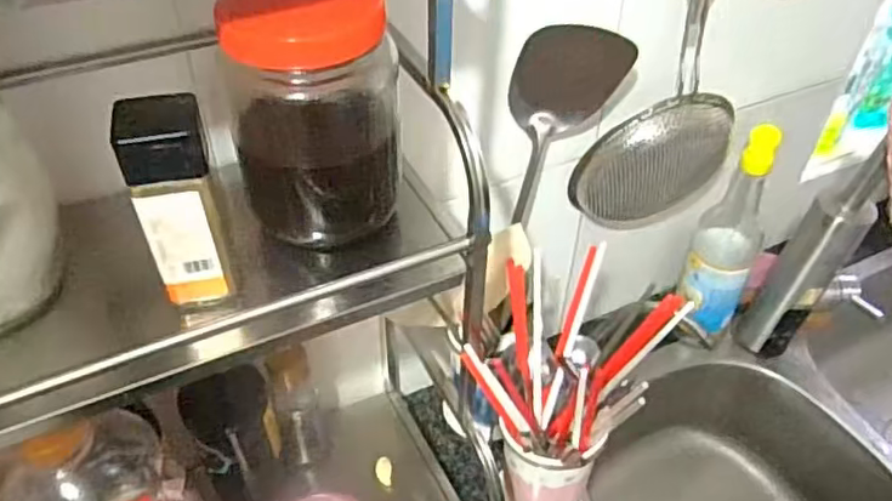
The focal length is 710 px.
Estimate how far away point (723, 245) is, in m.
0.72
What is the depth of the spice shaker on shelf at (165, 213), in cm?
36.2
